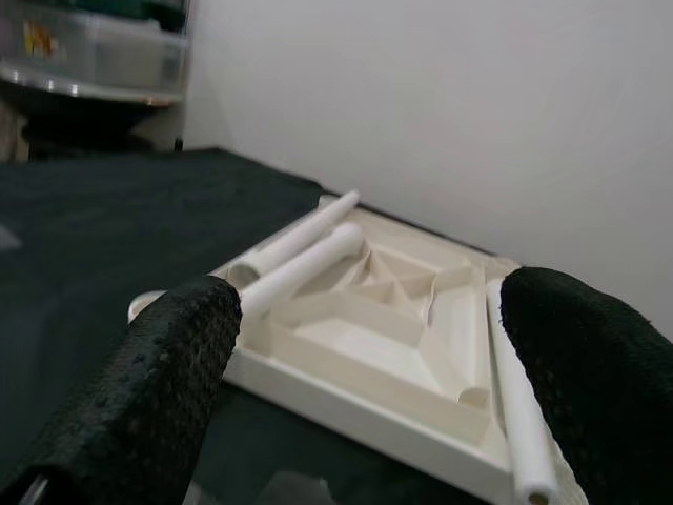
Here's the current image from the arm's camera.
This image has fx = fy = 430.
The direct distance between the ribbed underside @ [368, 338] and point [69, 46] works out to 760 mm.
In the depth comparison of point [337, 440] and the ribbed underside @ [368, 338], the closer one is point [337, 440].
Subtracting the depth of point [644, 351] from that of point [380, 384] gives 258 mm.
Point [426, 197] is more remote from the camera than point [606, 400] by 800 mm.
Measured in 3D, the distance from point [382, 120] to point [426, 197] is 176 mm.
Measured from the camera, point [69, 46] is 759 mm away.
